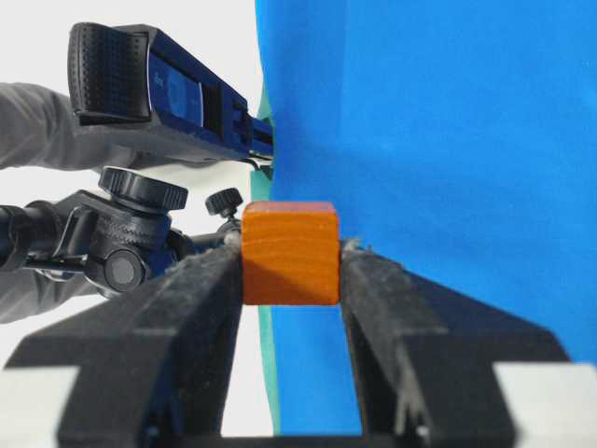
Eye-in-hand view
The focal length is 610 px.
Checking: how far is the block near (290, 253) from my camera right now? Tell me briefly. About 152mm from the camera.
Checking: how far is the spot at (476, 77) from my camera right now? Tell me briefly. About 396mm from the camera.
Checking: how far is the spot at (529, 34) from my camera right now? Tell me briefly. About 387mm from the camera.
